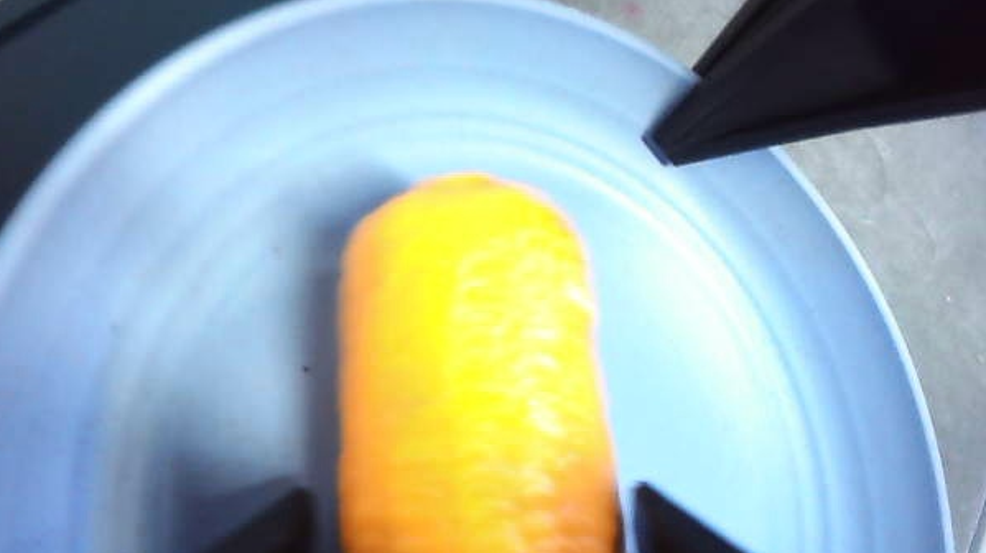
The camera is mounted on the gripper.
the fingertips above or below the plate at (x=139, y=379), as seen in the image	below
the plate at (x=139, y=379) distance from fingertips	0.064 m
